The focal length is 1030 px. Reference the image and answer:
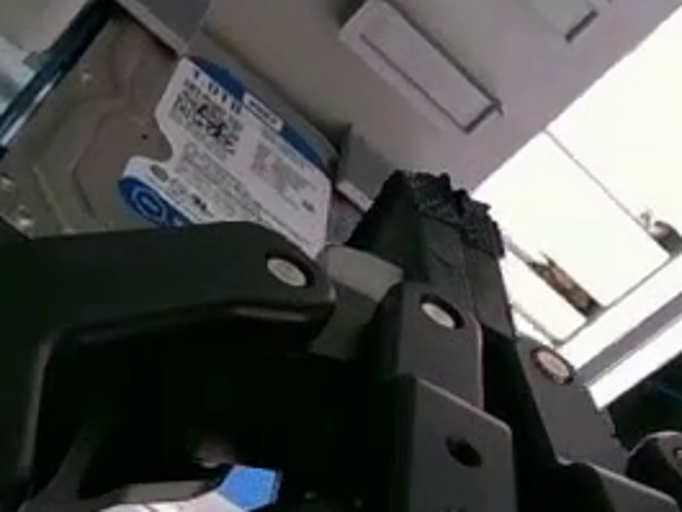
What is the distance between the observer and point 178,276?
0.102 metres

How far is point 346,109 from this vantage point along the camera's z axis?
34.1 cm

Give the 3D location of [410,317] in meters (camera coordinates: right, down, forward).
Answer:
(0.008, 0.007, 0.114)

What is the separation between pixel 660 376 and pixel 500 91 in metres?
1.102

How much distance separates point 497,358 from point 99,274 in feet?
0.173

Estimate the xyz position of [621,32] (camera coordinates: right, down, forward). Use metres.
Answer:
(0.089, -0.071, 0.324)

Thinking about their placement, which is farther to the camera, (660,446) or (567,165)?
(567,165)

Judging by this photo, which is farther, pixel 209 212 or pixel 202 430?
pixel 209 212

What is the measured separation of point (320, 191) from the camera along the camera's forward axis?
31.0 centimetres

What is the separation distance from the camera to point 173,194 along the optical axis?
0.248 metres

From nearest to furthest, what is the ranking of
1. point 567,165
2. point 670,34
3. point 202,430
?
point 202,430 → point 670,34 → point 567,165

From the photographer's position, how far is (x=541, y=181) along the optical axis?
0.363 metres

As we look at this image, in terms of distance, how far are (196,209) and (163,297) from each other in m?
0.155

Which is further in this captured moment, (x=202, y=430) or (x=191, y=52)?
(x=191, y=52)

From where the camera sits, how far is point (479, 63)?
1.086ft

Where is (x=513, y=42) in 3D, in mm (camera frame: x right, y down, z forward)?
(55, -68, 328)

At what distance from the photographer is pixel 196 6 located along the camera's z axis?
32.0cm

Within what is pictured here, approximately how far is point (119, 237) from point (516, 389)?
4.9cm

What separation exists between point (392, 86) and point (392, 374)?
0.777ft

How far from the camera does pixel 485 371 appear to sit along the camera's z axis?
0.417 ft

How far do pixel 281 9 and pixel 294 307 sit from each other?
0.768ft

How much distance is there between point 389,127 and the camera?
344 millimetres

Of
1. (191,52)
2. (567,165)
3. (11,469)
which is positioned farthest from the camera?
(567,165)
